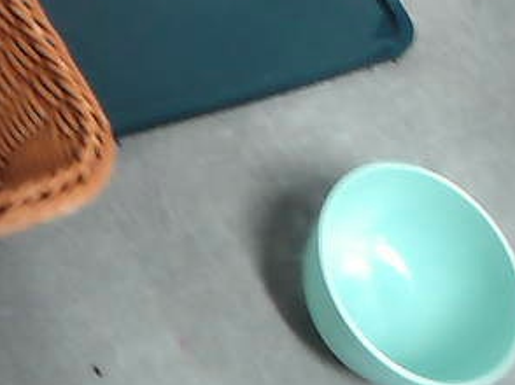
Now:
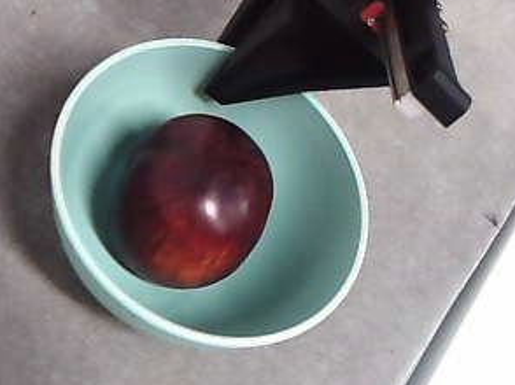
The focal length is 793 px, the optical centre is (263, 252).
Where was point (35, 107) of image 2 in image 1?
[295, 192]
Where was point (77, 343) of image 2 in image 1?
[285, 358]
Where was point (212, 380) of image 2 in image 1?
out of view
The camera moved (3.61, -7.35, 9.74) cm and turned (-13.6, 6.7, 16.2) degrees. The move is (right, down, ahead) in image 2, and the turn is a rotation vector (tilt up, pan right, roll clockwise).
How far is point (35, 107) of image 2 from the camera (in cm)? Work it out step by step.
Match in image 1: (295, 192)
Lens distortion: small
With the camera's turn undone = (295, 192) rotated by (13.6, -6.7, -16.2) degrees = (156, 4)
Shift in x = 156 - 35 = 121 px
Pixels from centre = 156 - 263 = -107 px
Depth = (focal length * move right - pixels from centre * move ahead) / shift = (793 * 3.61 - (-107) * 9.74) / 121 = (2862.73 - (-1042.18)) / 121 = 3904.91 / 121 = 32.3 cm
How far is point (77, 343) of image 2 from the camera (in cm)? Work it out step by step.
Match in image 1: (285, 358)
Lens distortion: small
With the camera's turn undone = (285, 358) rotated by (13.6, -6.7, -16.2) degrees = (195, 174)
Shift in y = 174 - 343 = -169 px
Pixels from centre = 174 - 252 = -78 px
Depth = (focal length * move down - pixels from centre * move ahead) / shift = (793 * (-7.35) - (-78) * 9.74) / (-169) = (-5828.55 - (-759.72)) / (-169) = -5068.83 / (-169) = 30.0 cm
